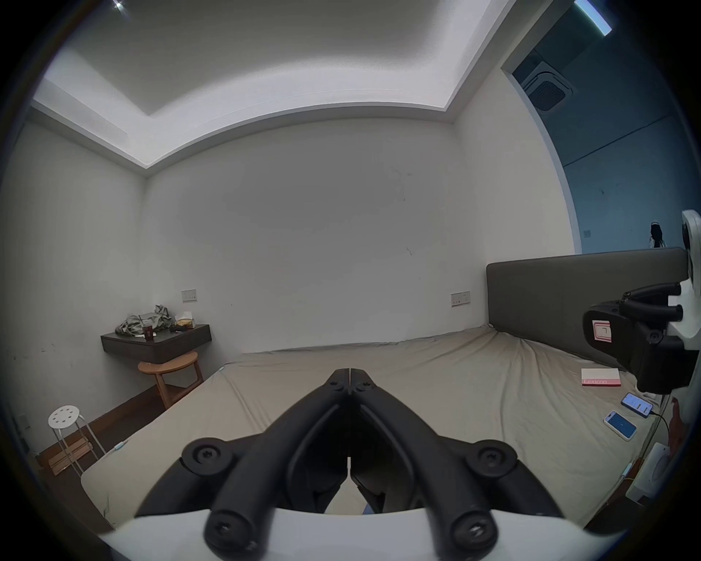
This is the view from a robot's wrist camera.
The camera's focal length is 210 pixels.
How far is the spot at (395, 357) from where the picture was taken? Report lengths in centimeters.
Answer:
about 117.9 cm
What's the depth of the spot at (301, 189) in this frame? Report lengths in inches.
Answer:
about 56.4 in
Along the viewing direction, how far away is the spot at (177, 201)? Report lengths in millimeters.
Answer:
about 1396 mm
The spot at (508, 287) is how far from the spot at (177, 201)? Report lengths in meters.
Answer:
about 2.823 m
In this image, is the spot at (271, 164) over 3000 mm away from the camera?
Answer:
no
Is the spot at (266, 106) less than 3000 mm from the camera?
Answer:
yes
